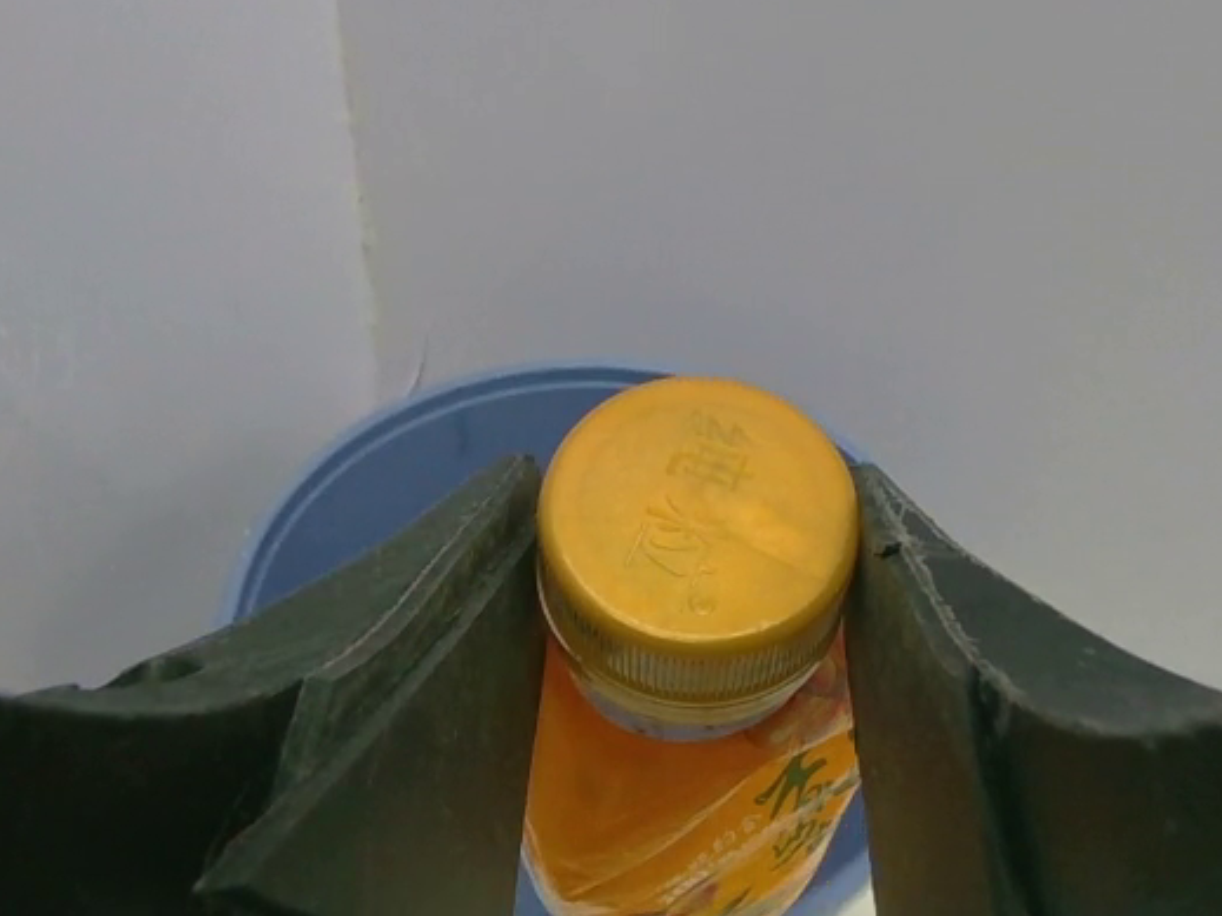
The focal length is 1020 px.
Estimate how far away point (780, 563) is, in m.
0.11
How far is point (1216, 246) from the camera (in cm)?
39.7
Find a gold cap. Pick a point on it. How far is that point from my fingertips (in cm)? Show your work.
Where the fingertips would meet: pixel (691, 481), depth ≈ 14.9 cm
Gold cap: pixel (693, 495), depth ≈ 11.8 cm
Forward = object depth − fingertip depth = 11.8 − 14.9 = -3.1 cm
Right of the fingertips ≈ 0.1 cm
Down from the fingertips ≈ -0.2 cm
Distance = √(forward² + right² + down²) = √((-3.1)² + 0.1² + (-0.2)²) = 3.1 cm
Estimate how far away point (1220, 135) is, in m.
0.37
